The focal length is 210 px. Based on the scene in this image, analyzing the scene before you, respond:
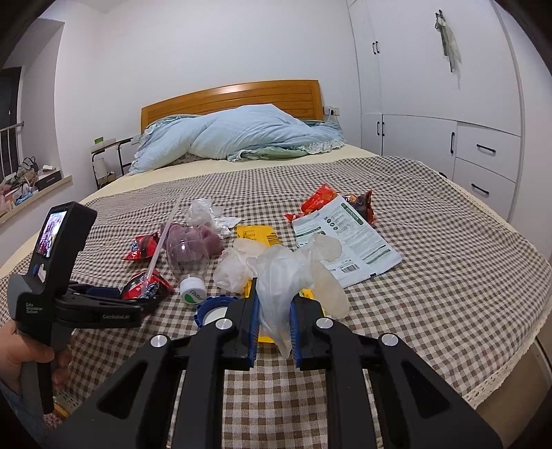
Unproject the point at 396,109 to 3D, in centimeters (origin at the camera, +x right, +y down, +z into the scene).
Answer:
(90.8, -88.9, 120.4)

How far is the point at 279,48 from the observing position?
4.842 ft

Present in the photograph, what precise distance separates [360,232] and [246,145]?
2.885 feet

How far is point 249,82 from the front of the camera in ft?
5.308

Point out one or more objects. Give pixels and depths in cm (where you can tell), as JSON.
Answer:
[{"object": "blue duvet", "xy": [241, 135], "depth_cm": 101.7}, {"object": "clear plastic glove", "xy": [289, 276]}]

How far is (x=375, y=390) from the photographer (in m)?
0.054

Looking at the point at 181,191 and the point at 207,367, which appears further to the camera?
the point at 181,191

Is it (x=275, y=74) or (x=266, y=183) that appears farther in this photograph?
(x=275, y=74)

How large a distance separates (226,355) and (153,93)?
7.716ft

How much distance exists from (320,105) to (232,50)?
3.330ft

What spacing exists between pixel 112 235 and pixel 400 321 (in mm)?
571

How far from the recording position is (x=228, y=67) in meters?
1.533

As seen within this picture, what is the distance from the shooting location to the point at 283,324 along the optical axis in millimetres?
95

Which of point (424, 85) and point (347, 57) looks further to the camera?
point (347, 57)

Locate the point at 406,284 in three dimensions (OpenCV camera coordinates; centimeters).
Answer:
(16.2, 6.7, 21.9)

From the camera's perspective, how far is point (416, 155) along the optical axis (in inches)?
44.57

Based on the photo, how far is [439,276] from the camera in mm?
214

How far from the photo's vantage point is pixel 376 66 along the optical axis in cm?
125.6
